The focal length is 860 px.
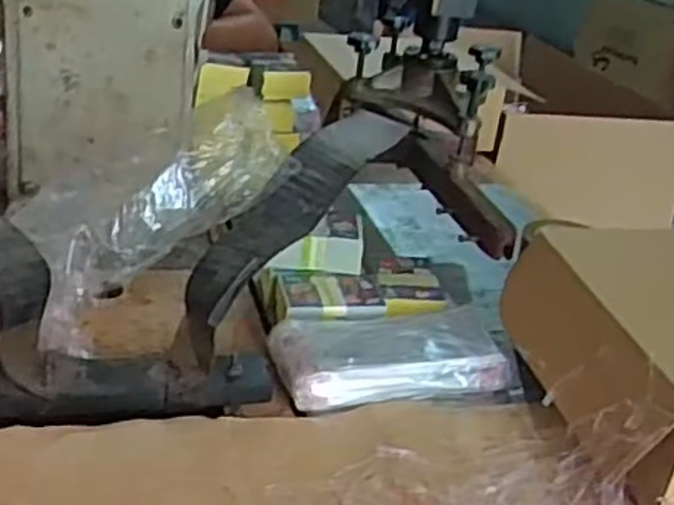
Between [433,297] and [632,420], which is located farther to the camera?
[433,297]

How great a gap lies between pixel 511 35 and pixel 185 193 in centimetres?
155.6

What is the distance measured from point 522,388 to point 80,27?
0.514 metres

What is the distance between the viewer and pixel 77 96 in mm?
809

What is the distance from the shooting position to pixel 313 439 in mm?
654

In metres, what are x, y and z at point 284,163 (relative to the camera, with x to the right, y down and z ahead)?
(-0.046, -0.077, 0.740)

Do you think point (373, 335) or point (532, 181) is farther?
point (532, 181)

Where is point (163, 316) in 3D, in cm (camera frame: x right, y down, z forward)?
(-15.7, 5.8, 78.1)

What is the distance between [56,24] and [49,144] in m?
0.113

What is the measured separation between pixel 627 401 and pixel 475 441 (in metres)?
0.121

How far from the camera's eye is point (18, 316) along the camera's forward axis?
64.2 centimetres

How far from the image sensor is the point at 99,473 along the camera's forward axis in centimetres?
59.0

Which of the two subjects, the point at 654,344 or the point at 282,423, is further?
the point at 654,344

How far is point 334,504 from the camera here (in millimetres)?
587

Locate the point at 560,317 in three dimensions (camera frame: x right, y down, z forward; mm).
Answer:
(186, 55, 717)

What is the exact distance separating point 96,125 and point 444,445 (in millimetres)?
445

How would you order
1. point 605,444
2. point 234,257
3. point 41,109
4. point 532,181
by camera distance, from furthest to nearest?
point 532,181 → point 41,109 → point 234,257 → point 605,444

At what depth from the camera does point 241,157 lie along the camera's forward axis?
27.62 inches

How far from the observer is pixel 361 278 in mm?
826

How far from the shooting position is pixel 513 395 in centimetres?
74.1

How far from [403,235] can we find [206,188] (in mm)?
387

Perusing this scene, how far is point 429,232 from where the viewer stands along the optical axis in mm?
1033

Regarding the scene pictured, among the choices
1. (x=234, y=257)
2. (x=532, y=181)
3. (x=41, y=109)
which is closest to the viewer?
(x=234, y=257)
